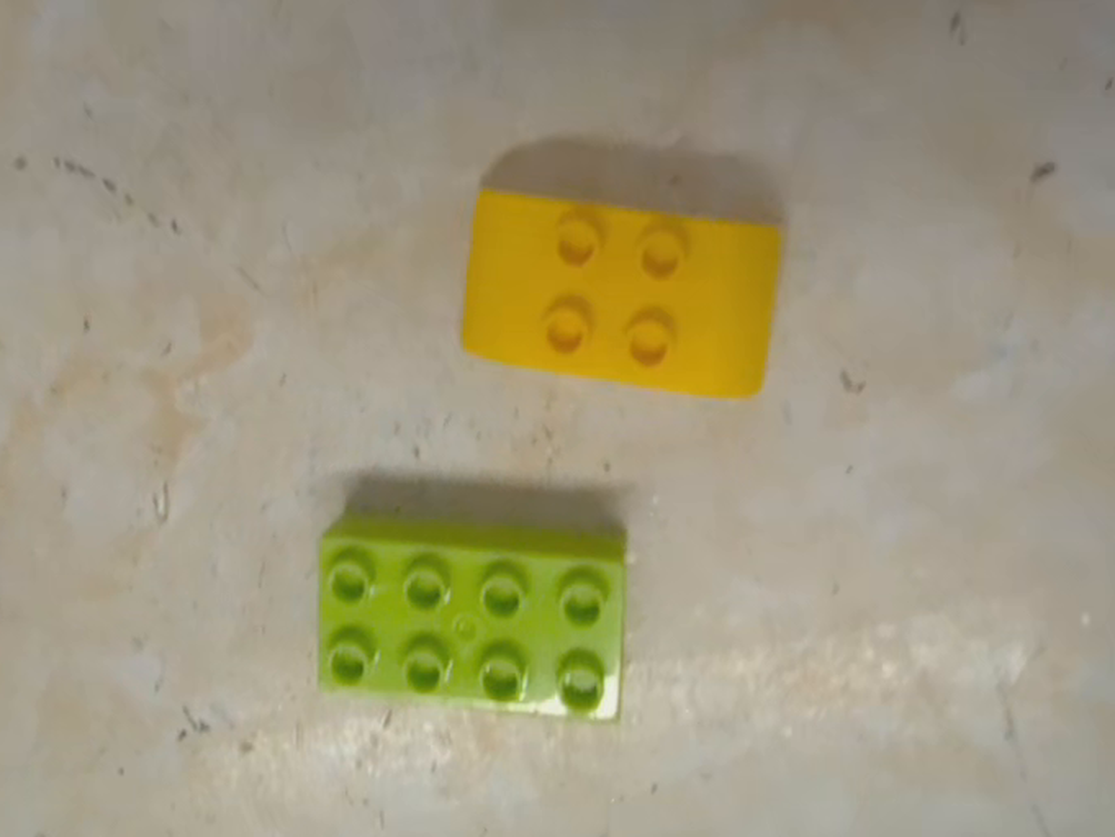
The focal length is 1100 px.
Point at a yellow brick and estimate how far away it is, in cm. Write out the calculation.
Pixel: (598, 292)
Endpoints: (467, 277), (772, 315)
Size in pixels = √((772 − 467)² + (315 − 277)²) = 307 px
True size ≈ 5.9 cm
Distance = focal length × true size ÷ size in pixels = 1100 × 5.9 ÷ 307 = 21.1 cm
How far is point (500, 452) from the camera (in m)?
0.24
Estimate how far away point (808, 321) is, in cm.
22.1
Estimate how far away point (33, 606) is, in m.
0.27
